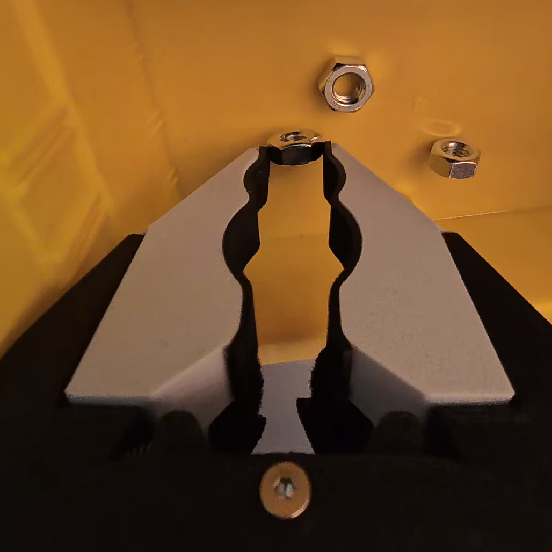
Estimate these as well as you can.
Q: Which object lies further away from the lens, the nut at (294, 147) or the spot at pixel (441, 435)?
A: nut at (294, 147)
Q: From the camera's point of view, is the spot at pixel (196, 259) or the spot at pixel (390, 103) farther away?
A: spot at pixel (390, 103)
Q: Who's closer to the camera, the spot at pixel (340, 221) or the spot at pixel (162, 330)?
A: spot at pixel (162, 330)
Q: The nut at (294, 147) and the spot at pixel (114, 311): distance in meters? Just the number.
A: 0.08
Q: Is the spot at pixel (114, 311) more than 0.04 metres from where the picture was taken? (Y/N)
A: Y
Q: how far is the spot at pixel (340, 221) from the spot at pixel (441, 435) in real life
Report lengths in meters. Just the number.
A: 0.05
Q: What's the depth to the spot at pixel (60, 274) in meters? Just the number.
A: 0.09
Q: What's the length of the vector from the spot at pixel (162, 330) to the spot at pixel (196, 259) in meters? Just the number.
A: 0.02
